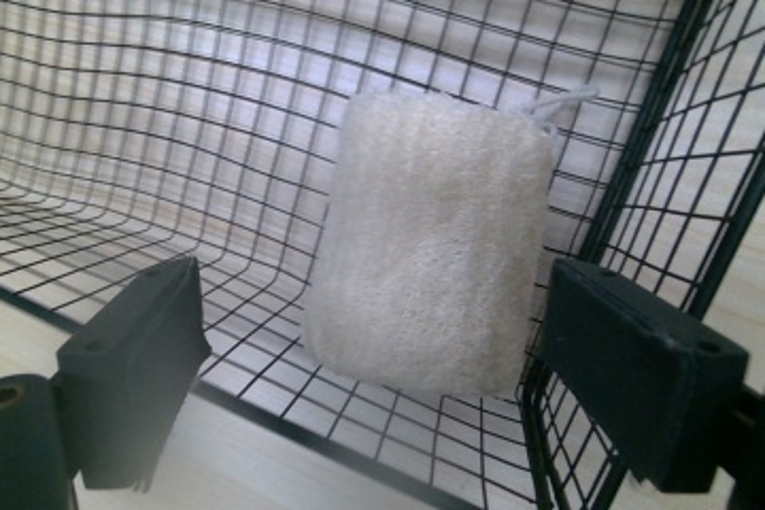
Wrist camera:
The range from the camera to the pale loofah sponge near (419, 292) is 11.5 cm.
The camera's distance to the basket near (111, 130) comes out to 21.6 cm.
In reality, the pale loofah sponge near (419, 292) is 5.7 cm wide.
